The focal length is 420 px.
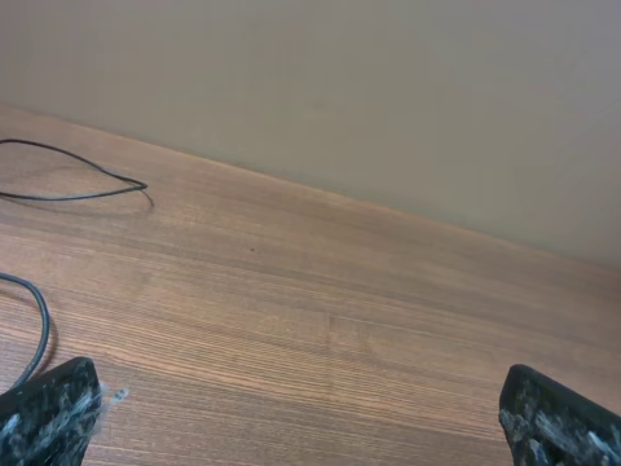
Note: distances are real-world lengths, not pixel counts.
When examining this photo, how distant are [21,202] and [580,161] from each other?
0.717 meters

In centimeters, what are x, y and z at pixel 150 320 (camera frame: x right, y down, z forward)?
(-12.3, 6.7, 32.1)

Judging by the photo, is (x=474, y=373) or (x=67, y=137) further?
(x=67, y=137)

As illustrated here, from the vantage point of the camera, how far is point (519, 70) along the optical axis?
55.5 cm

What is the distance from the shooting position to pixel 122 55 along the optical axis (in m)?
0.538

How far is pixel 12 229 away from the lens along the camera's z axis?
1.175 ft

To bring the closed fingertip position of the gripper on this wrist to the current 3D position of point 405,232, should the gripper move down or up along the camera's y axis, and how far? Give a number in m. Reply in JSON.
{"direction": "up", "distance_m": 0.035}

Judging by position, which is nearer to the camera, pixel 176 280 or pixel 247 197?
pixel 176 280

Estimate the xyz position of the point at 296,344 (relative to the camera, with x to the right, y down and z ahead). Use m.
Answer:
(-0.011, 0.092, 0.346)

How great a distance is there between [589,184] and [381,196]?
0.319 metres

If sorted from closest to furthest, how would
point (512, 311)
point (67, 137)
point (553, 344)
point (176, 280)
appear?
1. point (176, 280)
2. point (553, 344)
3. point (512, 311)
4. point (67, 137)

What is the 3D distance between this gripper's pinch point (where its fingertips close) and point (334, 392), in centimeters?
23.6

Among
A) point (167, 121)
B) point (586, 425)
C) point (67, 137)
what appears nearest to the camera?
point (586, 425)

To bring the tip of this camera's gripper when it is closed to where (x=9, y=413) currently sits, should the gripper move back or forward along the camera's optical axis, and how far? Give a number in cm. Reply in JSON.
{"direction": "back", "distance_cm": 2.9}

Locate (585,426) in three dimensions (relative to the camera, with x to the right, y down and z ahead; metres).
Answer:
(0.046, 0.032, 0.069)

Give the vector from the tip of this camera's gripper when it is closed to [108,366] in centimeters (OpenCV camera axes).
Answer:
(-13.3, 5.5, 18.0)

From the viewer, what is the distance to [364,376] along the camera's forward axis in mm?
338

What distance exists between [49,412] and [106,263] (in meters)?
0.311

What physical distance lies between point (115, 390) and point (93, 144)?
1.257 feet

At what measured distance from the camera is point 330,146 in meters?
0.606

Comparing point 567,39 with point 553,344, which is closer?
point 553,344

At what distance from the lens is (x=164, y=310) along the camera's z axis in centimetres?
33.4

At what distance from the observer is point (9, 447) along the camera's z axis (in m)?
0.067

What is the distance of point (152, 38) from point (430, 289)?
0.463 metres

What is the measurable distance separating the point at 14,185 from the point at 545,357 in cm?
56.8

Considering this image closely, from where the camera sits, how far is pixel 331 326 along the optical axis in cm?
37.8

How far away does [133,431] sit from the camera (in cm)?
24.6
